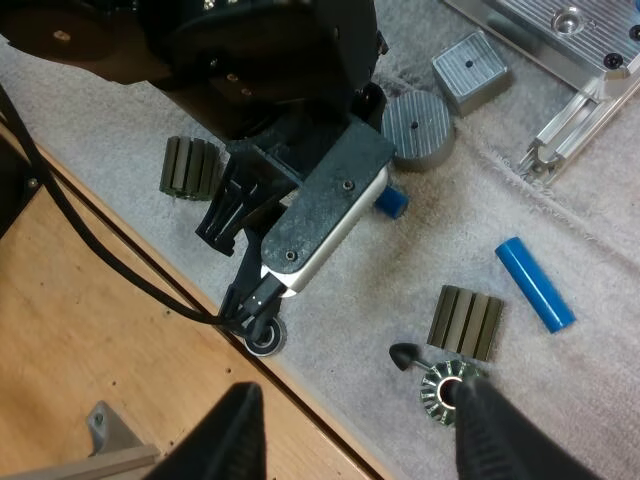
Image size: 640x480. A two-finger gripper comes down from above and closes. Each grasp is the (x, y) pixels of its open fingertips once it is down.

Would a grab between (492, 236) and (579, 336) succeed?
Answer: Yes

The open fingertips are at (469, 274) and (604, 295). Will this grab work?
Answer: No

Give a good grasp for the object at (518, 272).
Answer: [[499, 232], [571, 341]]

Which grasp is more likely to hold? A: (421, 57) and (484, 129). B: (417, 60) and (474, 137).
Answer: A

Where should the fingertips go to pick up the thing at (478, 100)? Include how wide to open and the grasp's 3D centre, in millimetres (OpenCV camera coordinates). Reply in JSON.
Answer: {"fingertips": [[425, 49], [518, 110]], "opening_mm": 84, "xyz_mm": [102, -122, 437]}

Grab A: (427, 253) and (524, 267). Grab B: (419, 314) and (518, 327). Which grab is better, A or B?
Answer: B

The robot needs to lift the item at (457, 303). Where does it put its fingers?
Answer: [[421, 310], [514, 338]]

